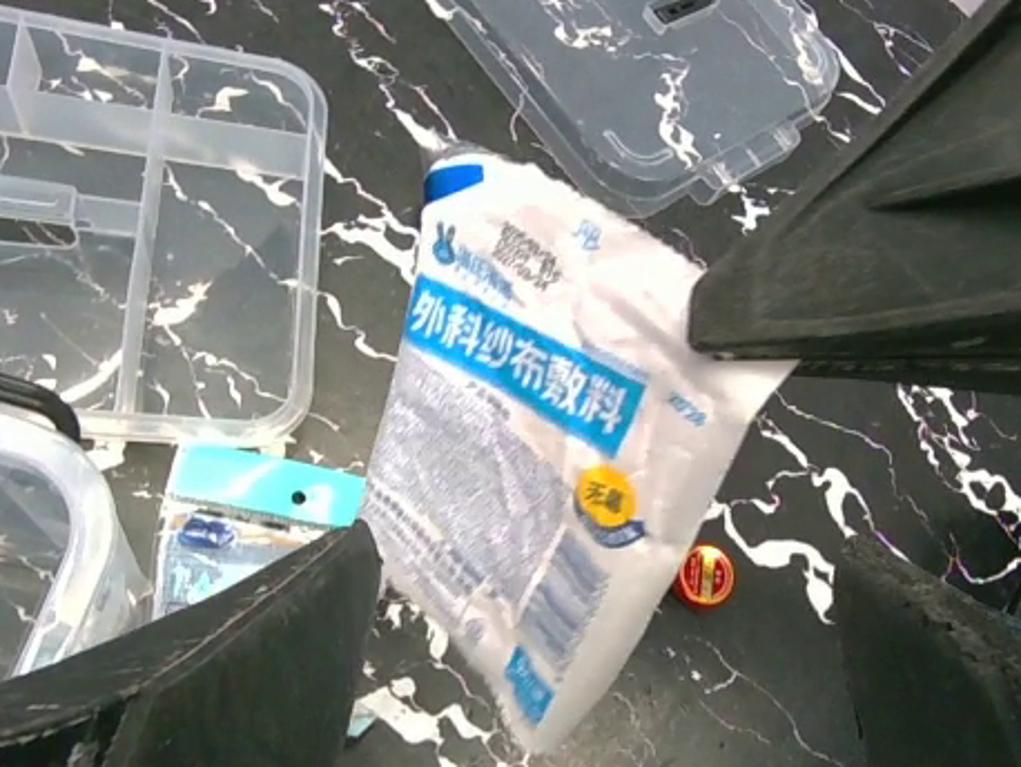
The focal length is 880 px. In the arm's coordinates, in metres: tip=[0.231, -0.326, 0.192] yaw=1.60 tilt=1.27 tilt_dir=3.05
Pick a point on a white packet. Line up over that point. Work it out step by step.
White packet: at (527, 444)
Where the gripper would land: (597, 559)
Gap right in the image ≈ -0.011 m
Gap up in the image ≈ 0.021 m
Image right, in the arm's axes = (cos(yaw), sin(yaw)) = (cos(1.60), sin(1.60)) = (-0.029, 1.000)
Image up, in the arm's axes = (-sin(yaw), cos(yaw)) = (-1.000, -0.029)
Move = gap right * image right + gap up * image up = -0.011 * (-0.029, 1.000) + 0.021 * (-1.000, -0.029) = (-0.021, -0.012) m
Goal = tip + move = (0.231, -0.326) + (-0.021, -0.012) = (0.210, -0.338) m
Distance to move = sqrt((-0.021)^2 + (-0.012)^2) = 0.024 m
Lined up before moving (within 0.02 m)? 0.024 >= 0.02, so no
